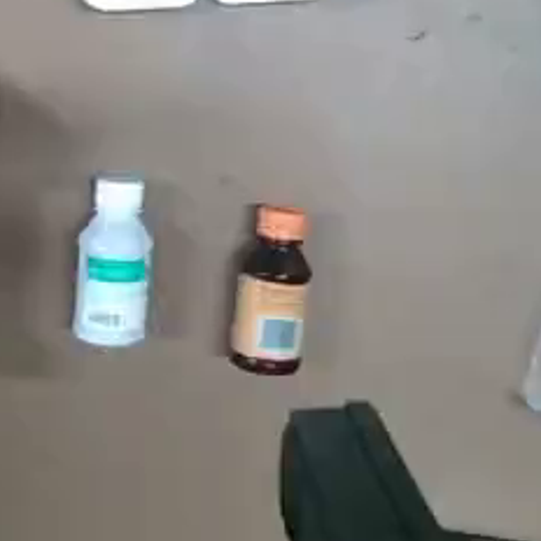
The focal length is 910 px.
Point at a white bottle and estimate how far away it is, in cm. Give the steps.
Pixel: (115, 243)
Endpoints: (108, 346), (121, 179)
Apparent size = sqrt((121 - 108)^2 + (346 - 179)^2) = 168 px
True size ≈ 10.1 cm
Depth = focal length * true size / apparent size = 910 * 10.1 / 168 = 54.7 cm
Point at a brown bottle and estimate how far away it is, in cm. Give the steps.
Pixel: (267, 341)
Endpoints: (261, 374), (283, 207)
Apparent size = sqrt((283 - 261)^2 + (374 - 207)^2) = 168 px
True size ≈ 10.1 cm
Depth = focal length * true size / apparent size = 910 * 10.1 / 168 = 54.7 cm
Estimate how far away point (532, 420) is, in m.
0.575
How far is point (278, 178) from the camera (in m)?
0.567
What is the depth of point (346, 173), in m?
0.564
